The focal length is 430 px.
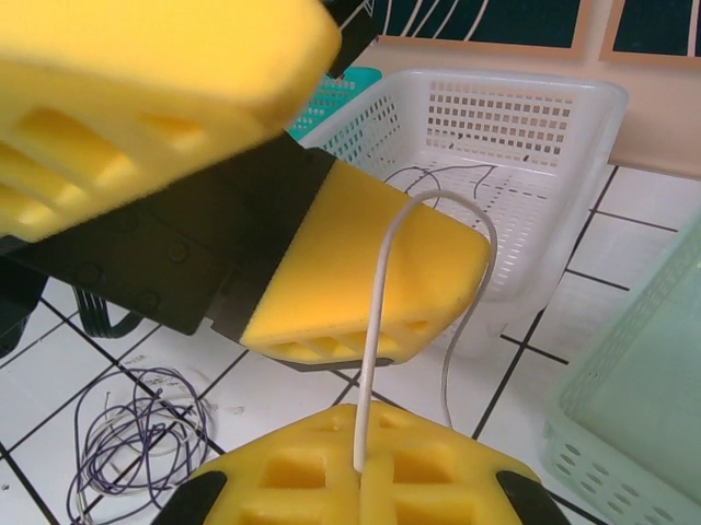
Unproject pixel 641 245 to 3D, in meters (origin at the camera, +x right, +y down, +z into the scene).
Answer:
(0.278, -0.021, 0.409)

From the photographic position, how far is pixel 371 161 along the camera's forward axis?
1.673ft

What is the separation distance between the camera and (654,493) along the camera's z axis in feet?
0.624

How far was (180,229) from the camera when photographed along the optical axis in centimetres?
11.3

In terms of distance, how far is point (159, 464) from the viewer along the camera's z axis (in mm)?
318

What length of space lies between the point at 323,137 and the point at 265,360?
230 mm

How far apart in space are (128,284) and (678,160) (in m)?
0.601

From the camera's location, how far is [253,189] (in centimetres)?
12.5

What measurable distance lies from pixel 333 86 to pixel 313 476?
0.589m

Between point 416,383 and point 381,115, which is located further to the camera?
point 381,115

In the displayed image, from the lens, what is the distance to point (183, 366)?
1.249 ft

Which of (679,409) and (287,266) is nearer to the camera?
(287,266)

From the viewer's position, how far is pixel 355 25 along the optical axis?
0.138 metres

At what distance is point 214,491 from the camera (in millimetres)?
59

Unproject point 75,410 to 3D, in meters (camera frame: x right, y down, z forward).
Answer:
(-0.233, 0.122, 0.363)

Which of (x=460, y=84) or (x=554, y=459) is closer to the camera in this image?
(x=554, y=459)

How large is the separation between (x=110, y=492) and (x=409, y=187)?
0.411 metres

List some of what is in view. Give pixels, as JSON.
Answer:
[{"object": "white cable", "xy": [374, 328]}]
